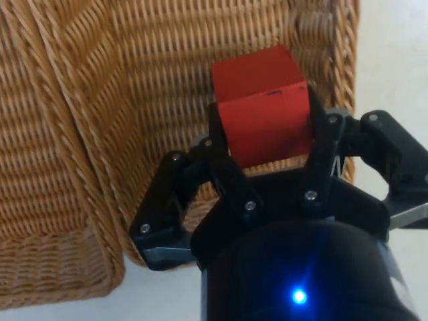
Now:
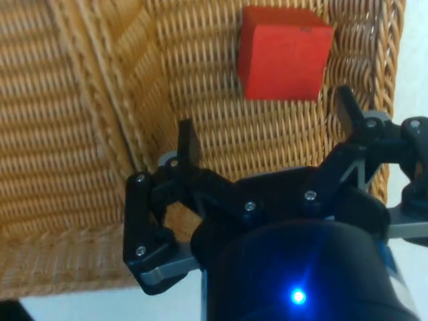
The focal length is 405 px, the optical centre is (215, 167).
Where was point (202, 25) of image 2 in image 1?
[159, 17]
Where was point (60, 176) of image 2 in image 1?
[17, 178]
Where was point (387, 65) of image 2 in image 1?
[347, 55]
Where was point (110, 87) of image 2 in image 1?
[60, 80]
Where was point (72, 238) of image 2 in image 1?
[34, 244]
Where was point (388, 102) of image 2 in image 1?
[349, 93]
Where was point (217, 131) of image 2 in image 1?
[181, 128]
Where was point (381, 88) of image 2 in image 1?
[342, 78]
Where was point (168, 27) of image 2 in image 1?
[124, 19]
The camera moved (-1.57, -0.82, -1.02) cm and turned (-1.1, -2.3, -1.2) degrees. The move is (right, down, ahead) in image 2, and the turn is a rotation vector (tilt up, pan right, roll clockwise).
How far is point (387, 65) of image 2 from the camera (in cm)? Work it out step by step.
Match in image 1: (347, 55)
Lens distortion: small
With the camera's turn undone = (347, 55) rotated by (1.1, 2.3, 1.2) degrees = (368, 48)
Parallax in x = 368 - 387 = -19 px
Pixels from centre = 368 - 215 = 153 px
Depth = (focal length × move right - pixels from centre × move ahead) / parallax = (405 × (-1.57) - 153 × (-1.02)) / (-19) = (-635.85 - (-156.06)) / (-19) = -479.79 / (-19) = 25.3 cm
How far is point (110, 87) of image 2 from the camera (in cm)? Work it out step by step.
Match in image 1: (60, 80)
Lens distortion: small
With the camera's turn undone = (60, 80) rotated by (1.1, 2.3, 1.2) degrees = (80, 70)
Parallax in x = 80 - 110 = -30 px
Pixels from centre = 80 - 215 = -135 px
Depth = (focal length × move right - pixels from centre × move ahead) / parallax = (405 × (-1.57) - (-135) × (-1.02)) / (-30) = (-635.85 - 137.7) / (-30) = -773.55 / (-30) = 25.8 cm
